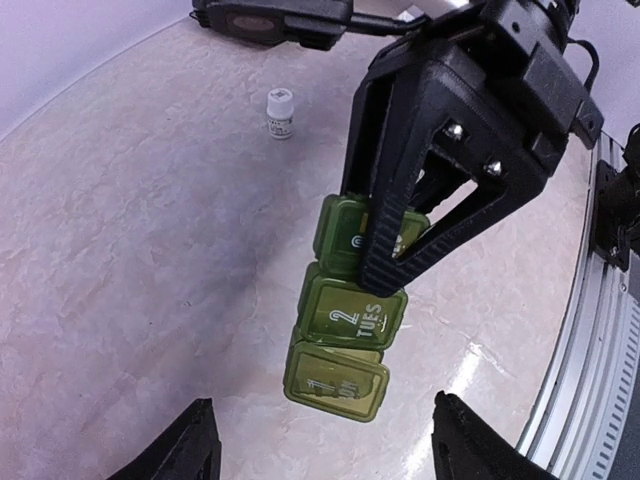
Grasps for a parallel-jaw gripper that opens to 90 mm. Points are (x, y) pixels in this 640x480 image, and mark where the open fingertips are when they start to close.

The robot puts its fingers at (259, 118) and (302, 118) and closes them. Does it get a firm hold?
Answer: Yes

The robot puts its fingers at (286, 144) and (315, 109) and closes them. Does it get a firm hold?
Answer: No

